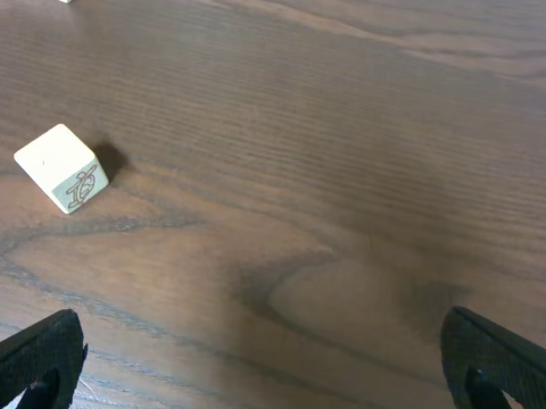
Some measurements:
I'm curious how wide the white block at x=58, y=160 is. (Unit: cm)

3.9 cm

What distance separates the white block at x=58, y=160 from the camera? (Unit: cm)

18.6 cm

